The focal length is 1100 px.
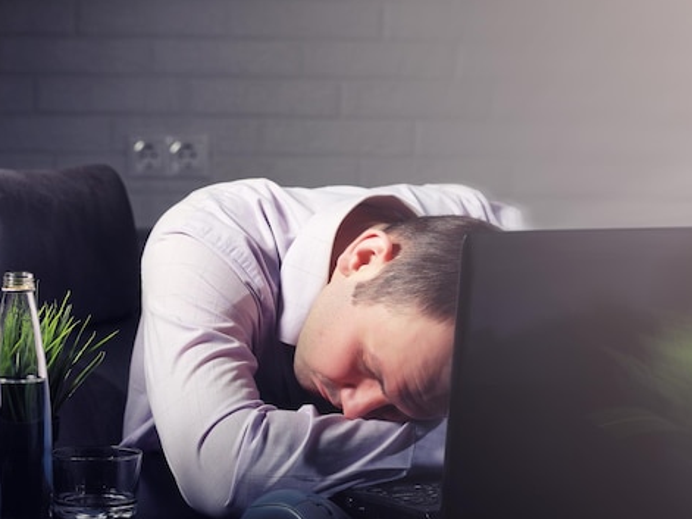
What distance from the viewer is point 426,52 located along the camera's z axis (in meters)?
2.92

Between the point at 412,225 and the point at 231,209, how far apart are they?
8.9 inches

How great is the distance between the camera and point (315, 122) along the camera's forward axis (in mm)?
2928

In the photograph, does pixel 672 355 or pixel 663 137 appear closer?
pixel 672 355

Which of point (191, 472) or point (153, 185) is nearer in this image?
point (191, 472)

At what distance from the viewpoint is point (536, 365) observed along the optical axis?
698 millimetres

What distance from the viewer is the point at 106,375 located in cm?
188

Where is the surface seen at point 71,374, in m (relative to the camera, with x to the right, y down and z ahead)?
(-0.43, 0.18, 1.74)

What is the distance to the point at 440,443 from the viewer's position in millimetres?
1128

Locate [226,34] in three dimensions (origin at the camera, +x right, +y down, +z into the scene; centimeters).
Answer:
(-31, -59, 290)

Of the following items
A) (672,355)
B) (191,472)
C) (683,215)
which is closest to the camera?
(672,355)

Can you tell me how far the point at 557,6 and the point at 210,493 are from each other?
7.14 ft

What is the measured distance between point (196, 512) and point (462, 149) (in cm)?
202

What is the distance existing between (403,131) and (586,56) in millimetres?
524

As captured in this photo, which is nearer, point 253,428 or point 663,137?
point 253,428

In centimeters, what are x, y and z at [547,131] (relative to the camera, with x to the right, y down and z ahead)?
(54, -34, 293)

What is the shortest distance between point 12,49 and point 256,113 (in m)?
0.67

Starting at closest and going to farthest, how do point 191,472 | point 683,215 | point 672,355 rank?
point 672,355 < point 191,472 < point 683,215

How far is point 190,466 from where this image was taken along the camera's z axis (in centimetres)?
109

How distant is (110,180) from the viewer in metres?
2.18

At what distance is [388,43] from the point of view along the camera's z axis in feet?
9.57

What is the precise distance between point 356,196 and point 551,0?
1.74 m

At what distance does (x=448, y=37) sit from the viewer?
2916 mm
